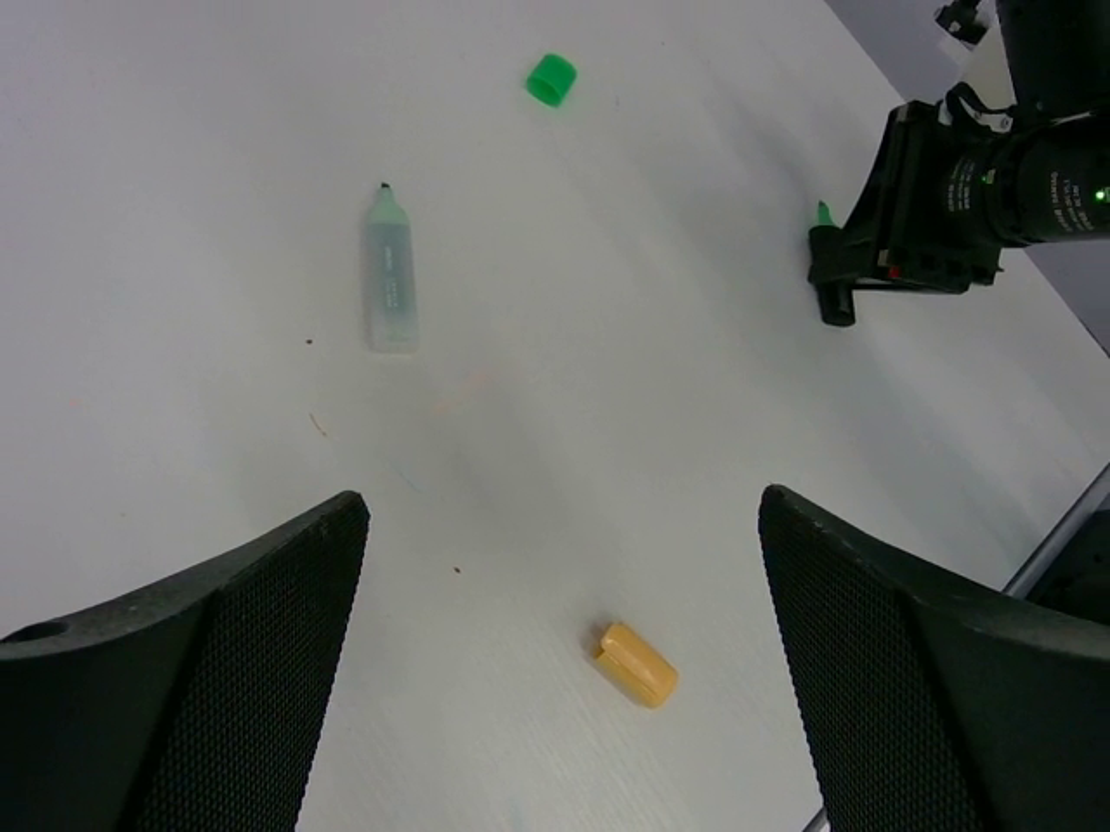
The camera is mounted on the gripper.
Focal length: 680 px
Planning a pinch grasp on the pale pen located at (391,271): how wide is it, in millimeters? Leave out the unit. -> 28
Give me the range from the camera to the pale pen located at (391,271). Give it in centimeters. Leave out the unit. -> 36.6
